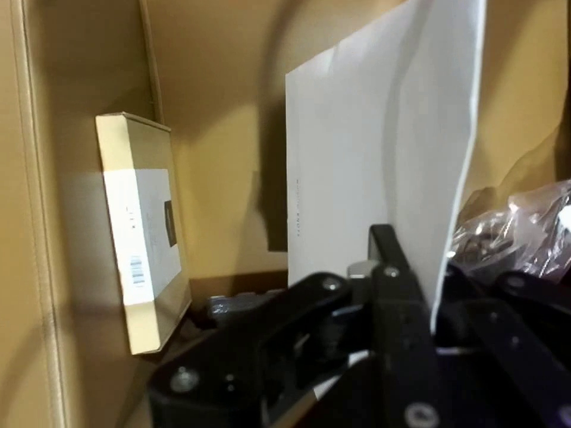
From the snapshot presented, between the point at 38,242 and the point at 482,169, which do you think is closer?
the point at 38,242

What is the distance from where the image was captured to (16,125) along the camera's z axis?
0.311 metres

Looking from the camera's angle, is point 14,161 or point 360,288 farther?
point 14,161

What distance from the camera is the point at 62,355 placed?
31.8 cm

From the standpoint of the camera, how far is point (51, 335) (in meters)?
0.314

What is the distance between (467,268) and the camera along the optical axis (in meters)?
0.502

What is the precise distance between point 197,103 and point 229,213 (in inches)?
5.69

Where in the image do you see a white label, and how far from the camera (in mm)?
[151, 232], 440 mm

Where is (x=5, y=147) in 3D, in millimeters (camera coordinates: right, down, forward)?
(-187, -45, 309)

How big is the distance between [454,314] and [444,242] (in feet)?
0.078

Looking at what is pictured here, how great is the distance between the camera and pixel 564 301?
0.354ft

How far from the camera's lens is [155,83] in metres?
0.567

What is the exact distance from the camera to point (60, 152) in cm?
33.7

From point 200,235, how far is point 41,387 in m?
0.277

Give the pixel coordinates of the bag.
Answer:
(343, 148)

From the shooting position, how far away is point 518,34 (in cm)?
55.5

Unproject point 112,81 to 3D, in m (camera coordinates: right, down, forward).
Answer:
(-0.173, -0.133, 0.452)

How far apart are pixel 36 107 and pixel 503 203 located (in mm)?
512

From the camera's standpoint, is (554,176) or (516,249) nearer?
(516,249)
